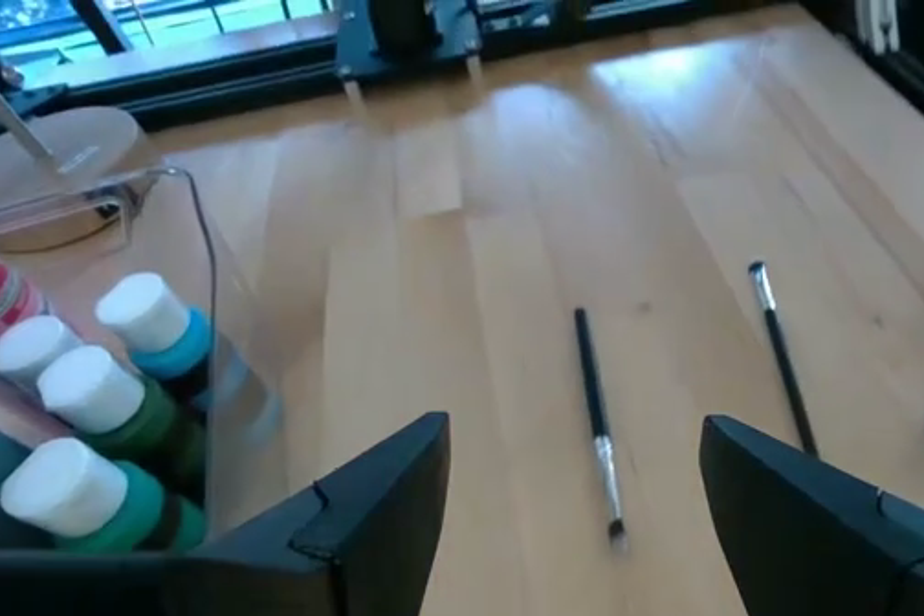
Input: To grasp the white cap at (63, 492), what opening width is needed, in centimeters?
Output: 3.2 cm
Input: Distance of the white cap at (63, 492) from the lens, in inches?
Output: 7.4 in
